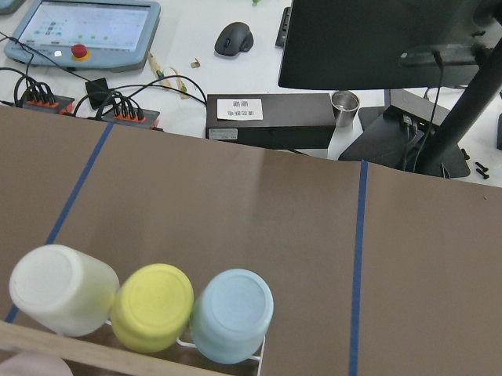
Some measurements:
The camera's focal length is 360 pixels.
Looking at the light blue cup, how wide is it in cm? A rough figure will do. Digits only. -> 6
How far does the light blue cup lie from the point of view of this shot in cm? A rough figure will do. Digits only. -> 28
